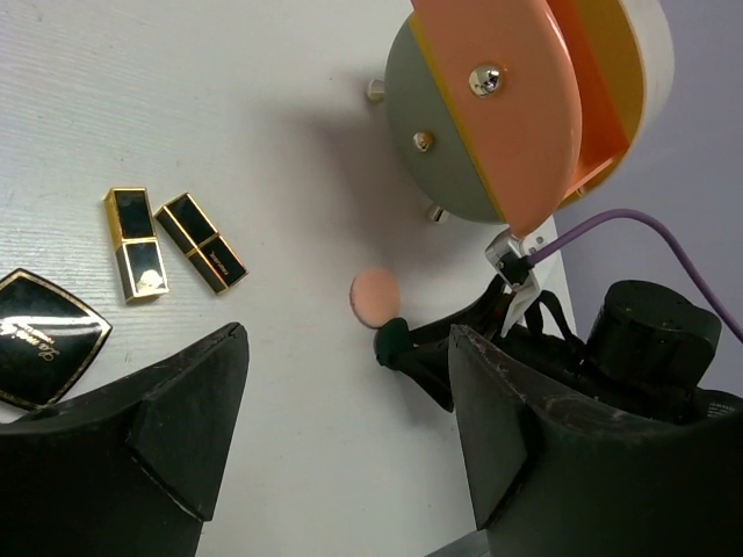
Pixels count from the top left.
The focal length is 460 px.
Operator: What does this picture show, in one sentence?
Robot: It shows a gripper's view of a white table with black and gold cosmetics, a round peach pad, a rounded peach and grey-green container, and another black robotic device.
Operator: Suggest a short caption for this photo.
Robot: Robot grippers and cosmetics on a white table
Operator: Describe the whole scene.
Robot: A white tabletop holds two black and gold lipstick-style tubes, a black case with gold trim, and a small round peach-coloured pad. A rounded peach and grey-green container with an open orange interior stands near the edge, beside another black robotic arm or gripper with a purple cable. Two dark gripper fingers reach in from the bottom of the view.
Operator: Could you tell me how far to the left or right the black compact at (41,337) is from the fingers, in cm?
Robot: left: 17.9 cm
